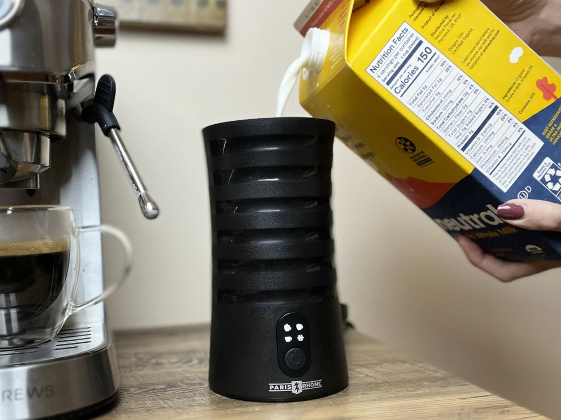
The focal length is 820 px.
Between the nutrition facts label at (x=456, y=106) and the steam wand at (x=112, y=132), what's the distance? Report lengths in metres. 0.248
Say the depth of the black milk frother at (x=274, y=260). Report lengths in metres. 0.594
0.2 m — is the glass cup handle at (x=123, y=270) closer than that to the camera? (yes/no) No
